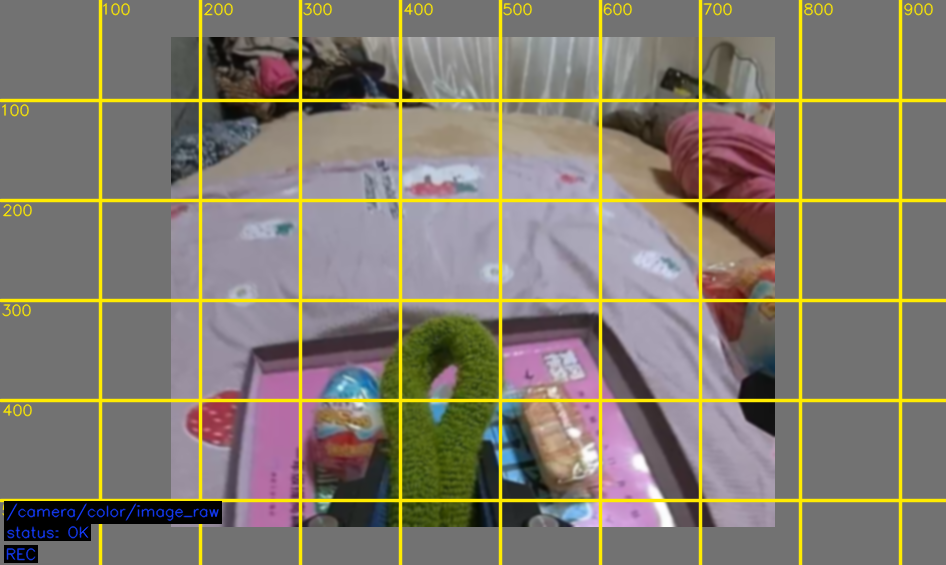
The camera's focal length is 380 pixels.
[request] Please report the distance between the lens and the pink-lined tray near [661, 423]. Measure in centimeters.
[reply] 25.4
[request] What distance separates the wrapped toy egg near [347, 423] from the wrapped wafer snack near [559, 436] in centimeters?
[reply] 13.6
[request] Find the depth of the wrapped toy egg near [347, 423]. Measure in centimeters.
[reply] 20.4
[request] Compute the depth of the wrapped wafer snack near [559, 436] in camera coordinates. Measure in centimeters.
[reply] 23.5
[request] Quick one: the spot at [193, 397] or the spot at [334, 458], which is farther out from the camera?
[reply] spot at [193, 397]
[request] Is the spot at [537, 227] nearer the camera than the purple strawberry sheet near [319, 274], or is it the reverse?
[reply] purple strawberry sheet near [319, 274]
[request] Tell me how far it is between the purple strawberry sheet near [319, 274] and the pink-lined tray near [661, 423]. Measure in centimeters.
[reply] 35.7
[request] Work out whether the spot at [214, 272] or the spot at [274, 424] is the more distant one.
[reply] spot at [214, 272]
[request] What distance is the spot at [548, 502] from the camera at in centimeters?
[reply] 22.1
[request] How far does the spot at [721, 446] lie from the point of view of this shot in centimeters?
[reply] 26.1
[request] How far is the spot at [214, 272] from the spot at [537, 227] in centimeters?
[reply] 41.4
